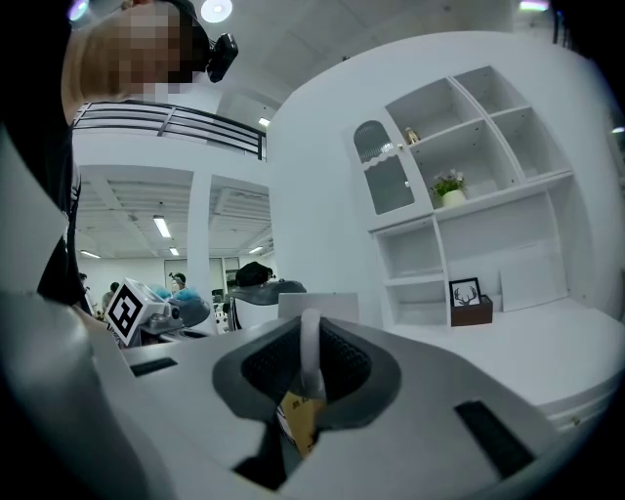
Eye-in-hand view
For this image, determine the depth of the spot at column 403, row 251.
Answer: about 770 mm
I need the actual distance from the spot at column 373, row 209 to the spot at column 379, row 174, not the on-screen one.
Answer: about 175 mm
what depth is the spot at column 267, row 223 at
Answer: about 3650 mm
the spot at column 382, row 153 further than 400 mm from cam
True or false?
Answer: true
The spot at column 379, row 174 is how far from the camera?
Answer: about 628 mm
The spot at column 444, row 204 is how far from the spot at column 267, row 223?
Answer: about 3624 mm
